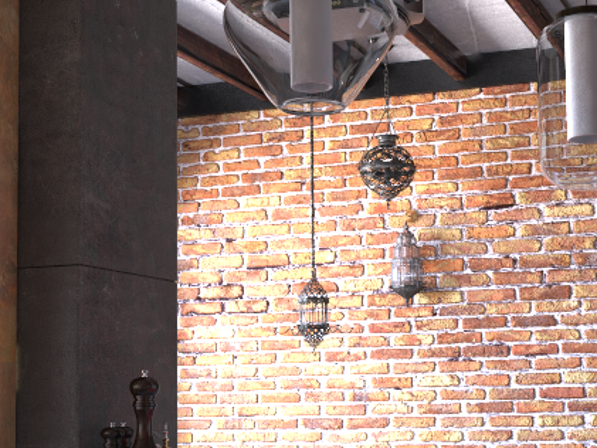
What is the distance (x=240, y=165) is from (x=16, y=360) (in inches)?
157

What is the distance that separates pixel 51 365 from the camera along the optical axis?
2.59 meters

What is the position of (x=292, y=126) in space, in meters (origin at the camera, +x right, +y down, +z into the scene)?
(-0.03, -0.49, 6.47)

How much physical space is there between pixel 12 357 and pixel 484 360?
3.63 meters

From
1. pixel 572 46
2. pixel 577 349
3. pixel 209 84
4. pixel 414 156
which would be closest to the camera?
pixel 572 46

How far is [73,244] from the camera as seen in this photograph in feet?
8.55

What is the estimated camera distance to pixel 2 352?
2579 millimetres

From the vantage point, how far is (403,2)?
12.0 ft

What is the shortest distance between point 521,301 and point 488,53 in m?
1.20

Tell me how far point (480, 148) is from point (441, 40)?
607mm

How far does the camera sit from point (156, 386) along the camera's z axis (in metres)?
2.50

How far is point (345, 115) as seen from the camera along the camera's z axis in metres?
6.36

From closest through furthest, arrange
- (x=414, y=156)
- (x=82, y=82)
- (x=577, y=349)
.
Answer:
(x=82, y=82) → (x=577, y=349) → (x=414, y=156)

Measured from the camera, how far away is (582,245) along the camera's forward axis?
5.79 meters

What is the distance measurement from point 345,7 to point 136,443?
951 millimetres

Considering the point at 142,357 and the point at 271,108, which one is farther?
the point at 271,108

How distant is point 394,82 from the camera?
245 inches

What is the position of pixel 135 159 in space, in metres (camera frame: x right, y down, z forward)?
(-0.36, -0.14, 2.82)

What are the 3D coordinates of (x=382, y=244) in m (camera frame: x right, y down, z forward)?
(0.41, 0.10, 6.19)

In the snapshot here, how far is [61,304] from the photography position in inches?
102

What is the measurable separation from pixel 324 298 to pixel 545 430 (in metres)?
1.21

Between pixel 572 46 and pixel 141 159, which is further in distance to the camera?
pixel 141 159
